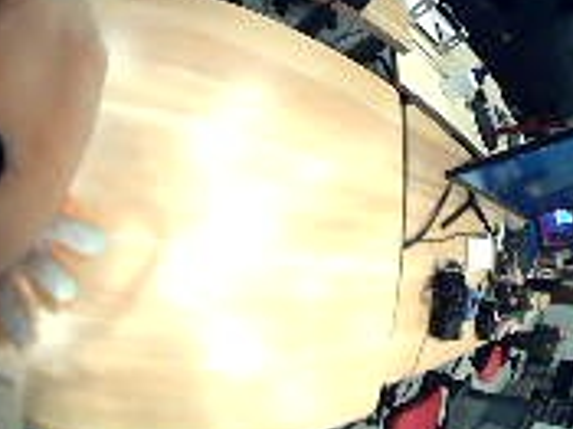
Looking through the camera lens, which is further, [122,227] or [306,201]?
[306,201]

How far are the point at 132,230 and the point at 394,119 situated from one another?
551 millimetres

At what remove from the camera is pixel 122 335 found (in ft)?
0.823

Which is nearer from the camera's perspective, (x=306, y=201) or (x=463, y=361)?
(x=306, y=201)

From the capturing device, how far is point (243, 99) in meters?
0.350

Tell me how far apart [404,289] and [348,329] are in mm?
226

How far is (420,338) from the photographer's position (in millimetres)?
575

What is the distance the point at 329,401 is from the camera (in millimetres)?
377

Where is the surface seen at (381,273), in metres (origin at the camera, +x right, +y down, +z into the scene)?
(0.182, 0.114, 0.452)

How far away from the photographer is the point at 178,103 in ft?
0.998

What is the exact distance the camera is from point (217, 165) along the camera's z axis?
0.325m

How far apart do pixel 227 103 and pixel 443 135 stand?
2.355 ft

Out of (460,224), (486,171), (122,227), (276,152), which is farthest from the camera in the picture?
(460,224)

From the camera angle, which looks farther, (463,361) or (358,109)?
(463,361)

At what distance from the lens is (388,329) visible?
453 mm

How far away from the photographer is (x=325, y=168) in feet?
1.338

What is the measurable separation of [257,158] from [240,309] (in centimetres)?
21.4

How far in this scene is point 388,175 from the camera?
1.579ft

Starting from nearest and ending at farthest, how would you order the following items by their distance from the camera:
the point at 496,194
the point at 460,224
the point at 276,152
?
the point at 276,152
the point at 496,194
the point at 460,224

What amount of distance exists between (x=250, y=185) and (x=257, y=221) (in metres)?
0.052

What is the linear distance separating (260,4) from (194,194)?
1.636m

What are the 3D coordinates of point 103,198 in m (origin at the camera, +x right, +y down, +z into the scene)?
(-0.223, -0.018, 0.255)

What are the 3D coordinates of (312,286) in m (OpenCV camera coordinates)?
(0.041, 0.113, 0.379)
